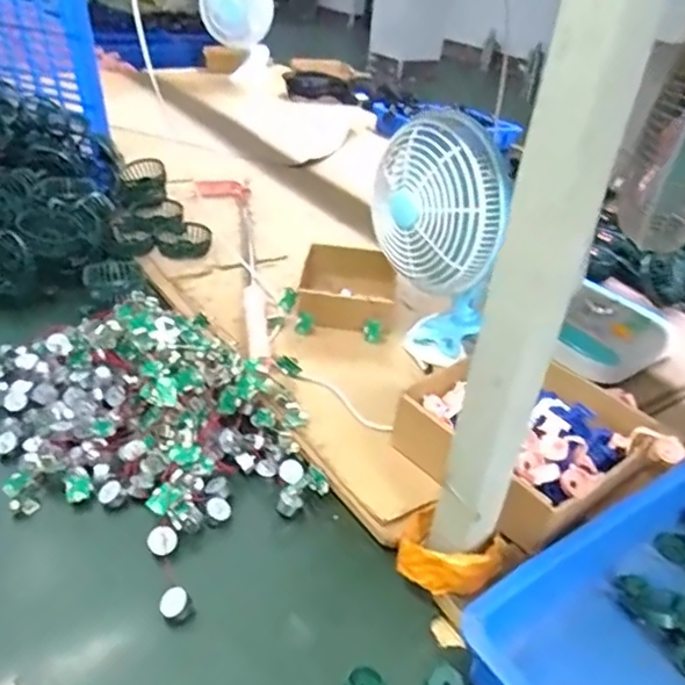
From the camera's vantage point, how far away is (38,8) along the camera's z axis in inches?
43.48

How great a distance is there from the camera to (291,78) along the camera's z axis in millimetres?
1852

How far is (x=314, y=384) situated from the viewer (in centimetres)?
78.0

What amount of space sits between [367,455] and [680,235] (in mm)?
463

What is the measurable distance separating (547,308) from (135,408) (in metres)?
0.462

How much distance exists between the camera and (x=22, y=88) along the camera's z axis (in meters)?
1.183

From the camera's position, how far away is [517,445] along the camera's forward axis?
503 mm

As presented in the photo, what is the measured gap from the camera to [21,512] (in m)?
0.628

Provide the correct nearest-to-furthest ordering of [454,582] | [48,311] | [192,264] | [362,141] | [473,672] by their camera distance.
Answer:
[473,672], [454,582], [48,311], [192,264], [362,141]

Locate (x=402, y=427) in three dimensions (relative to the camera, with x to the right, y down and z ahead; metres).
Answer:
(0.063, 0.090, 0.686)

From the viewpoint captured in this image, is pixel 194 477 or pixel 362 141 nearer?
pixel 194 477

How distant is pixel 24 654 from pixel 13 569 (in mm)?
78

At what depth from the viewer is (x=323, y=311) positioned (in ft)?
2.896

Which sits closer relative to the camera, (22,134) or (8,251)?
(8,251)

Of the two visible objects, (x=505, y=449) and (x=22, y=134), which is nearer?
(x=505, y=449)

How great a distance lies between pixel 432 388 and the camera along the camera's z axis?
712 millimetres

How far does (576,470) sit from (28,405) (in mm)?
593

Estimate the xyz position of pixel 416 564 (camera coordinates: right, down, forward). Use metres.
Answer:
(0.063, 0.190, 0.555)

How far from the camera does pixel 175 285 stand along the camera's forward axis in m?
0.956

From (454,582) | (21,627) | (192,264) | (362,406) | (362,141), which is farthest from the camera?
(362,141)

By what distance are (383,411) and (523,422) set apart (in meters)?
0.323

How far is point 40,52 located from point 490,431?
3.557ft

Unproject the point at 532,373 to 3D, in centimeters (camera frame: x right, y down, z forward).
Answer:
(13.7, 2.2, 46.7)
